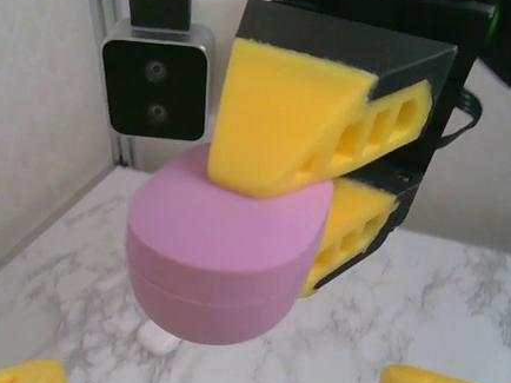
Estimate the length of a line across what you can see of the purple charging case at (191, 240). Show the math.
Real size ≈ 3.9 cm
Edges: (128, 222), (307, 275)
Size in the image = √((307 - 128)² + (275 - 222)²) = 187 px
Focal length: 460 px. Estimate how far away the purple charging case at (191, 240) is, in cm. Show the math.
Distance = focal length × real size / size in the image = 460 × 3.9 / 187 = 9.6 cm
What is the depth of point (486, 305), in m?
0.551
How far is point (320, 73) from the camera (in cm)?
9.6
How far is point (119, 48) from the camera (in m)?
0.172
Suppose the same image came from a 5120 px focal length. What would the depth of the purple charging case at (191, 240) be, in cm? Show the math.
Distance = focal length × real size / size in the image = 5120 × 3.9 / 187 = 106.8 cm
